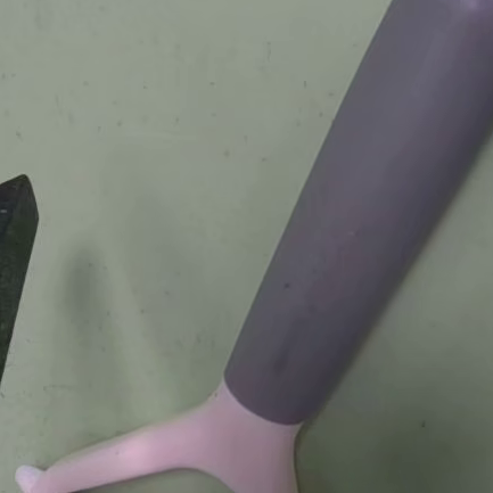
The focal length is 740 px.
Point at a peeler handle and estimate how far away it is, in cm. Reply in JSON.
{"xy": [452, 46], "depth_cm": 11.2}
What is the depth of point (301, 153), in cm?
14.0
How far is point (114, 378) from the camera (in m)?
0.155
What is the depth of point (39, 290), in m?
0.157
